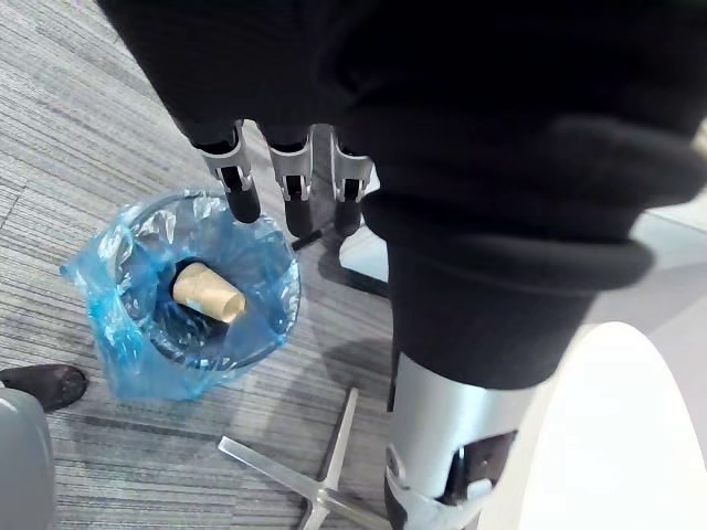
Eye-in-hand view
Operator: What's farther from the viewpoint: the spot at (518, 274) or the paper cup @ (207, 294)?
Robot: paper cup @ (207, 294)
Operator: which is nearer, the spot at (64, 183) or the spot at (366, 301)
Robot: spot at (64, 183)
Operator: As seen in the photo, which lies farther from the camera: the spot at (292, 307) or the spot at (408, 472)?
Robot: spot at (292, 307)
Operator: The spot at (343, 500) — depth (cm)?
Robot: 62.6
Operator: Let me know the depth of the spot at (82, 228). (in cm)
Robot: 53.2
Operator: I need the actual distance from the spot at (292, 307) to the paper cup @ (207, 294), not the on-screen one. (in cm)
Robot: 12.6
